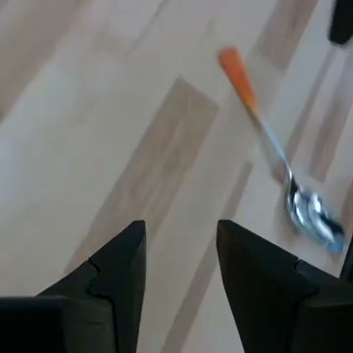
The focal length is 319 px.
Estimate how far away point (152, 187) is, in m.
0.25
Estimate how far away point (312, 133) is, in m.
0.31
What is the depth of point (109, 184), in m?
0.23
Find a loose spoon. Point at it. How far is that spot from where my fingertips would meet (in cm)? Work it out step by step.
Where the fingertips would meet: at (182, 235), depth: about 11.0 cm
Loose spoon: at (307, 211), depth: about 28.4 cm
Forward = object depth - fingertip depth = 28.4 - 11.0 = 17.4 cm
Right of the fingertips: about 12.8 cm
Down from the fingertips: about 0.9 cm
Straight-line distance = sqrt(forward^2 + right^2 + down^2) = sqrt(17.4^2 + 12.8^2 + 0.9^2) = 21.6 cm
